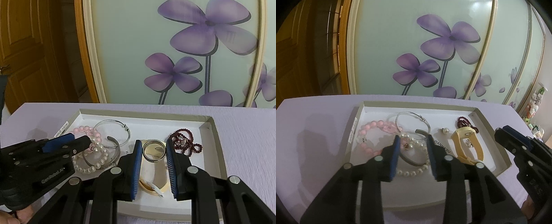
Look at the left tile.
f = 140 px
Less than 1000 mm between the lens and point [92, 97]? yes
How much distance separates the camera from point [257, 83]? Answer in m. Depth: 0.501 m.
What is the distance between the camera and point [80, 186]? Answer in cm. Estimated at 6.6 cm.
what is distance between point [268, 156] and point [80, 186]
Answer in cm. Approximately 28.6 cm.
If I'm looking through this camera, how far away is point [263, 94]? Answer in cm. It's about 56.2 cm away.
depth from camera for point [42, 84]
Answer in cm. 125.3 cm or so.
